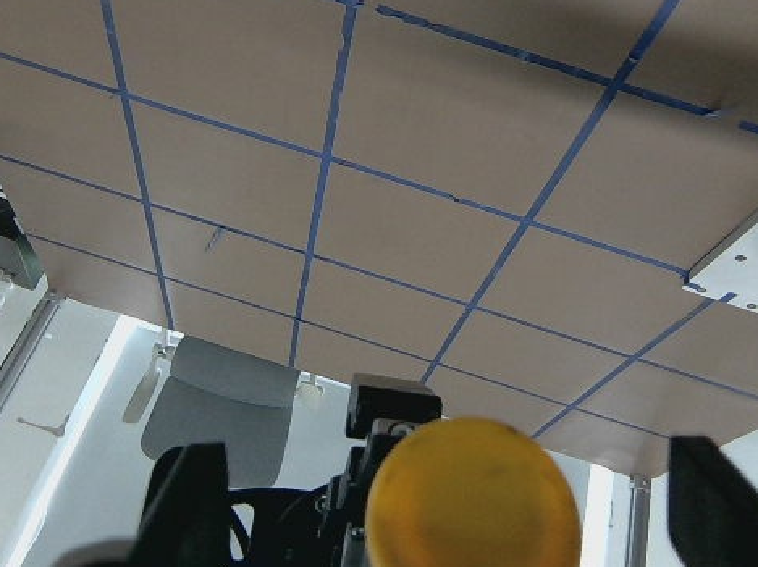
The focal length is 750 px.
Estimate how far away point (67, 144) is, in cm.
97.7
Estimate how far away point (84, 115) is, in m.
0.91
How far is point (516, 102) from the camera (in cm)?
69.9
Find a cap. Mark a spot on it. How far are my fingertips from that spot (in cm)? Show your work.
Where the fingertips would meet: at (443, 459), depth ≈ 16.0 cm
Cap: at (474, 498), depth ≈ 15.6 cm
Ahead = object depth - fingertip depth = 15.6 - 16.0 = -0.4 cm
Right of the fingertips ≈ 0.6 cm
Down from the fingertips ≈ 0.6 cm
Straight-line distance = √(ahead² + right² + down²) = √((-0.4)² + 0.6² + 0.6²) = 0.9 cm
